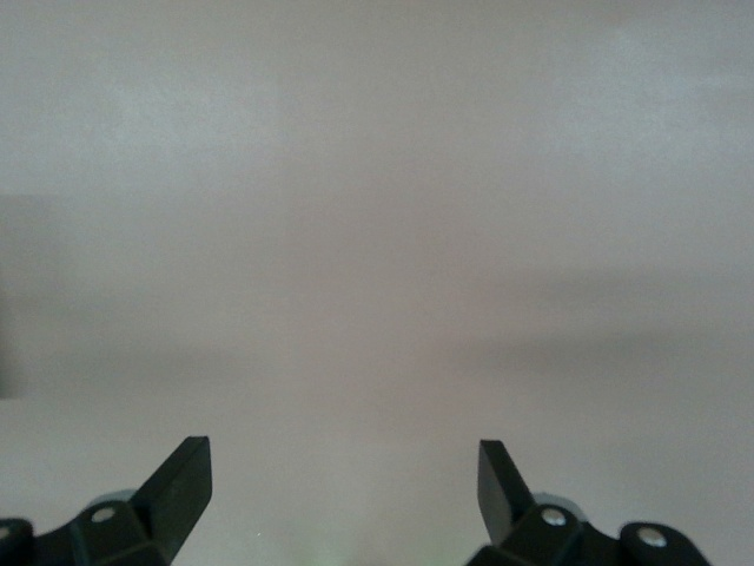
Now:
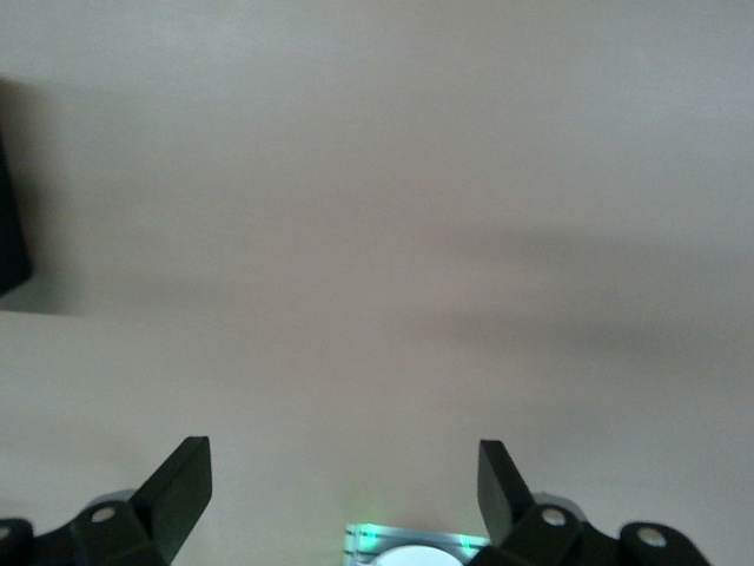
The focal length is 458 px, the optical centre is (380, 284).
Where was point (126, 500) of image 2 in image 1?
on the gripper
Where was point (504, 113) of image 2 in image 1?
[366, 174]
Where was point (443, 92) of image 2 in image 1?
[311, 163]
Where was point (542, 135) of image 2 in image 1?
[403, 188]
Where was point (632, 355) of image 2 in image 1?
[531, 375]
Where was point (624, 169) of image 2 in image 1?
[482, 208]
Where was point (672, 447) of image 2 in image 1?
[593, 462]
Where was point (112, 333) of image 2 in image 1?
[50, 411]
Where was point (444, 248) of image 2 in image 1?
[337, 297]
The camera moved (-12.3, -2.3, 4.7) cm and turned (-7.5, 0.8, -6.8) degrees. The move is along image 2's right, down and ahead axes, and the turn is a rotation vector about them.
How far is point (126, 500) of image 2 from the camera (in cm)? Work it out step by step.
Match in image 1: it moves with the camera, so can't triangulate
Depth by eye ≈ 11.2 cm
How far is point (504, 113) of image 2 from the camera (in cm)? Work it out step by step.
Match in image 1: (366, 174)
Lens distortion: small
Corrected for the turn = (366, 174) rotated by (7.5, -0.8, 6.8) degrees = (376, 107)
Disparity in x = 376 - 504 = -128 px
Pixels from centre = 376 - 380 = -4 px
Depth = (focal length × move right - pixels from centre × move ahead) / disparity = (458 × (-12.3) - (-4) × 4.7) / (-128) = (-5633.4 - (-18.8)) / (-128) = -5614.6 / (-128) = 43.9 cm
